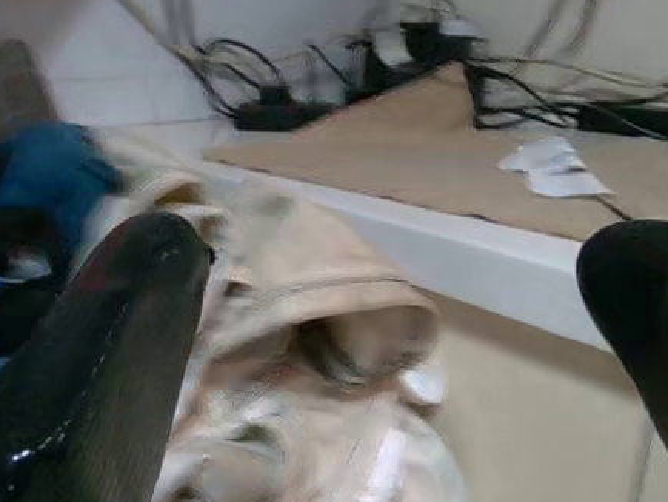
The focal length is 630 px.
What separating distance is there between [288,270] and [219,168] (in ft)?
0.934

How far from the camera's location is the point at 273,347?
10.51 inches

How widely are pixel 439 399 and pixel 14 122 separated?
438 mm

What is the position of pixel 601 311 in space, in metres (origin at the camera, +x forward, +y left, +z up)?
(0.097, -0.042, -0.009)

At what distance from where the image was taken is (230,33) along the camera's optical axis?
0.816 metres

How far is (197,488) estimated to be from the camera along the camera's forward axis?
234 mm

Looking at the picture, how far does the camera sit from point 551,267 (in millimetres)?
321

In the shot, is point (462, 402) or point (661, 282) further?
point (462, 402)

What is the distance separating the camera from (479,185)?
1.537ft

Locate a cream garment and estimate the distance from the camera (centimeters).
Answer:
(303, 356), 29.0 centimeters

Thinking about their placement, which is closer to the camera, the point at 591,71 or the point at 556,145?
the point at 556,145

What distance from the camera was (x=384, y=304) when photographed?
0.266m

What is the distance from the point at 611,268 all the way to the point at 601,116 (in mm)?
719

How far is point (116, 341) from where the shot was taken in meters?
0.068

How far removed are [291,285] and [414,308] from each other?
0.062 metres

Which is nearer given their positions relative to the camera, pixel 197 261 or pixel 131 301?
pixel 131 301

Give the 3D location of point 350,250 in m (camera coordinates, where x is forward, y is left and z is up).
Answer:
(0.277, -0.007, 0.001)

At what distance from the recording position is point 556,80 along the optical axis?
2.733 ft
